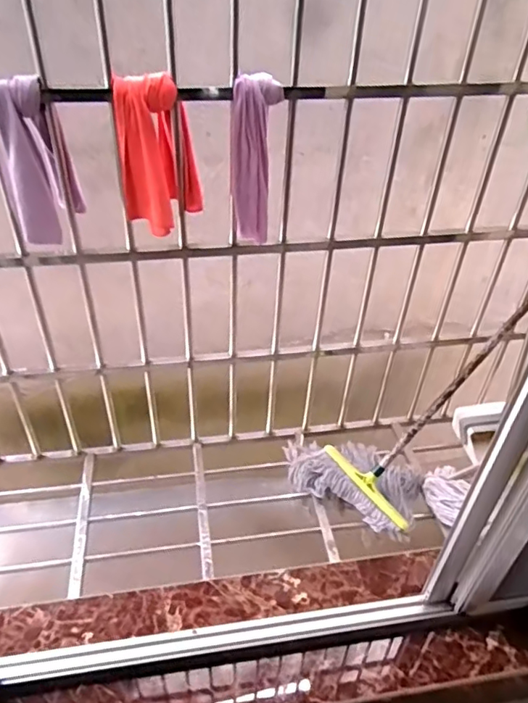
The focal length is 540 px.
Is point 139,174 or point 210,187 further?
point 210,187

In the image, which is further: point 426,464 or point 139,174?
point 426,464

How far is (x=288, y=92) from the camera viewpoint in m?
1.082

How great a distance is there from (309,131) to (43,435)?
1640 millimetres

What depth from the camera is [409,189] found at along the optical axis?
2167 millimetres

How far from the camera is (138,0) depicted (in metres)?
1.595

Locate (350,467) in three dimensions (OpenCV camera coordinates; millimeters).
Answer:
(239, 322, 1493)

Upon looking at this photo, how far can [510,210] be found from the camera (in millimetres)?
1345

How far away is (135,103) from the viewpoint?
1022 mm

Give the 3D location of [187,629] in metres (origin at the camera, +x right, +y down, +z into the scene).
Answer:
(-0.165, 0.600, 1.159)

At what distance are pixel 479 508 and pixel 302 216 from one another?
1505 millimetres

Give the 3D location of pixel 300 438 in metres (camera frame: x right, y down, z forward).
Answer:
(0.117, 0.280, 1.730)

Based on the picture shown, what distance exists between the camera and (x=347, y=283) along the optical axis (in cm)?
234.1

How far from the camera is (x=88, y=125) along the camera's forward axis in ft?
6.043

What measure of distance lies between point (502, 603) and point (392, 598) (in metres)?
0.228

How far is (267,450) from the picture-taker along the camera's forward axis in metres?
1.758

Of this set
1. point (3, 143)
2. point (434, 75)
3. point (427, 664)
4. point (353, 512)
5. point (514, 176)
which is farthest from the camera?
point (434, 75)

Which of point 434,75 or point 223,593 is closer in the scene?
point 223,593

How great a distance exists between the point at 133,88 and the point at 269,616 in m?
1.121

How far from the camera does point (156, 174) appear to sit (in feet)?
3.645

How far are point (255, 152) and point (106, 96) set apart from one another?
1.008ft

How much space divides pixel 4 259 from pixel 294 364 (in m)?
0.803

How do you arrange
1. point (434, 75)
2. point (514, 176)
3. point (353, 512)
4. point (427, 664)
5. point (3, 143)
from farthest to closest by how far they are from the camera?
point (434, 75) > point (353, 512) > point (514, 176) > point (427, 664) > point (3, 143)
